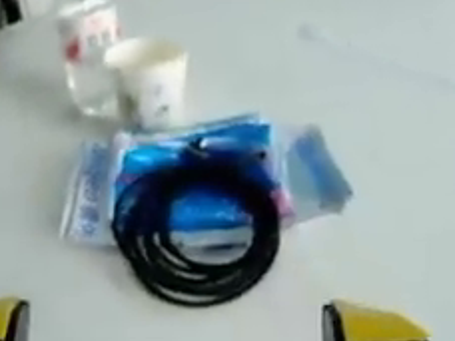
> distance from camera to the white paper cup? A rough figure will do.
35 cm.
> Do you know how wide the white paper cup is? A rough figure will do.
6 cm.
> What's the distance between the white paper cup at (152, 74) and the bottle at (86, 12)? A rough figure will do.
9 cm.
